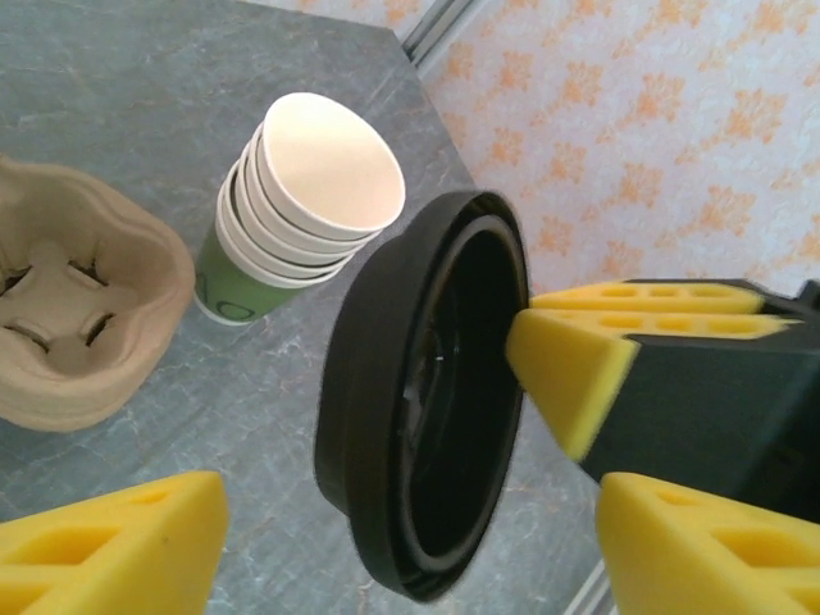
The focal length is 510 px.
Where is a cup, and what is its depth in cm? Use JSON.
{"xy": [331, 178], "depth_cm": 26.6}
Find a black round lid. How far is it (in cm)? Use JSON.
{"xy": [411, 361], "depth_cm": 7.8}
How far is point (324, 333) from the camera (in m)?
0.435
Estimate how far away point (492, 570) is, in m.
0.444
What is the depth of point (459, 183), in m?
0.646
